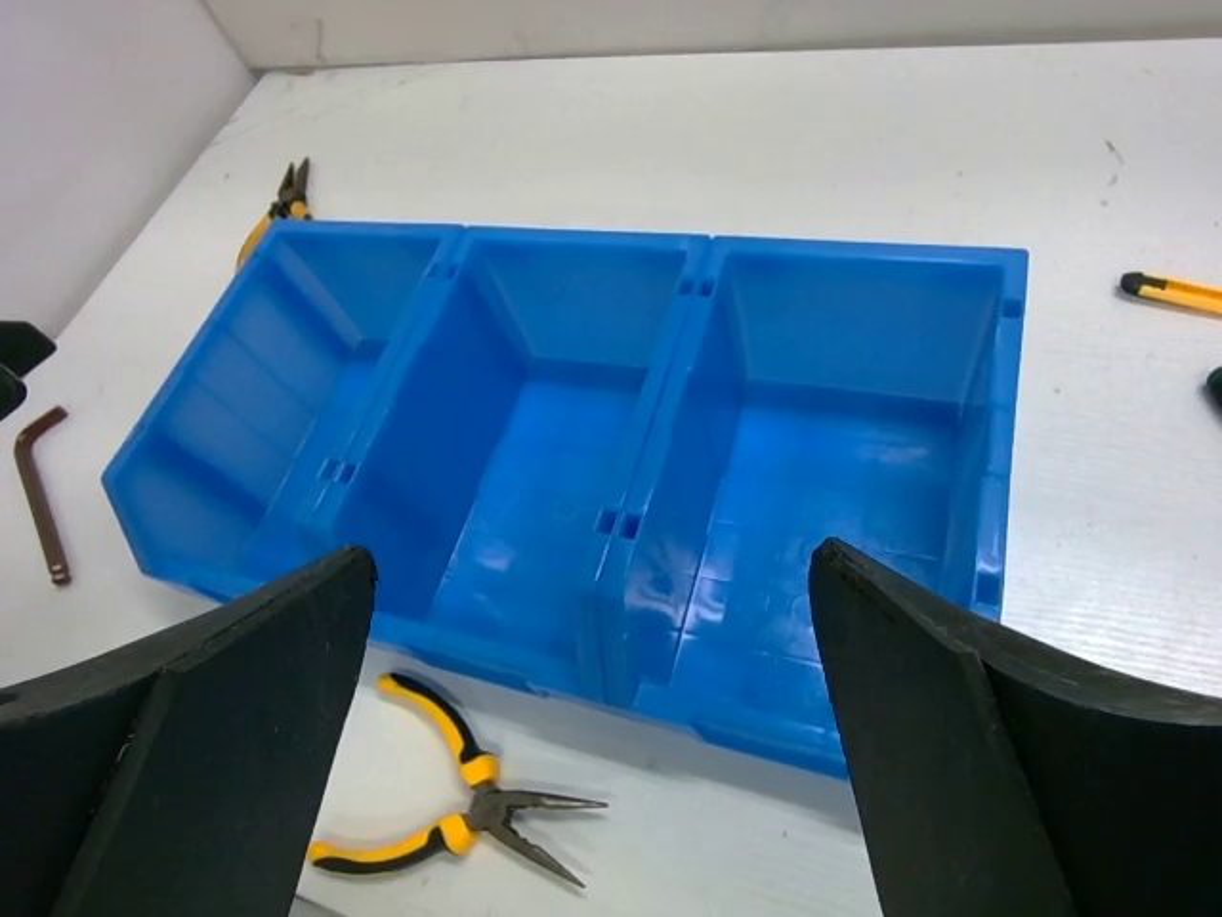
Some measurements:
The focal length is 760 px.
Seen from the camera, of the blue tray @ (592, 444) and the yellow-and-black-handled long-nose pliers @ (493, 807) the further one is the blue tray.
